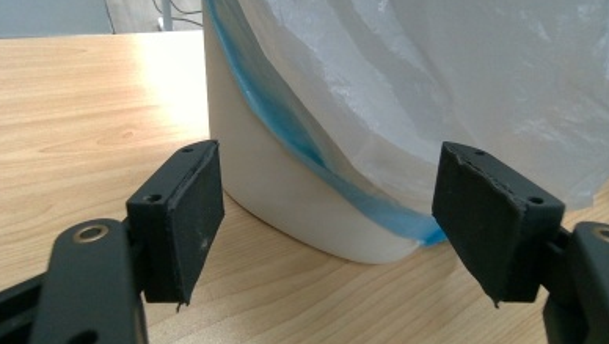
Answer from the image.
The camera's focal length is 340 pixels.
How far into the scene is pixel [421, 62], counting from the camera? approximately 0.118 meters
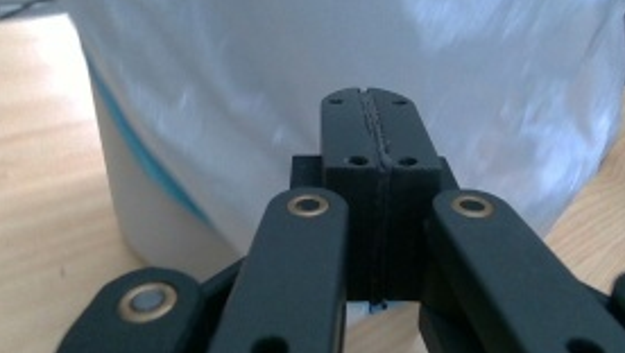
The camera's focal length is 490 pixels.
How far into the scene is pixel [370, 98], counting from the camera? approximately 0.123 meters
